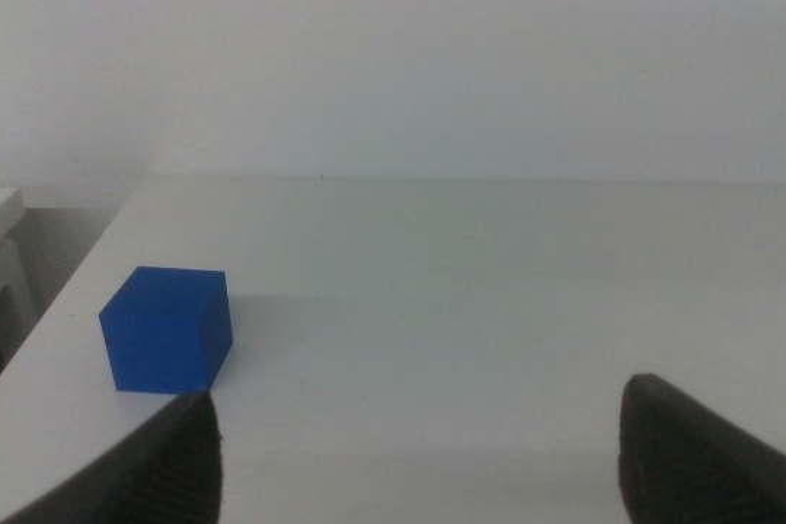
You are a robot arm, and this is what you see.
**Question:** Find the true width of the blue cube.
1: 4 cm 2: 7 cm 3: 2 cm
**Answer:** 2

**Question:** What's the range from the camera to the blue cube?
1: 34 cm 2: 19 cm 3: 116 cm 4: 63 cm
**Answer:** 1

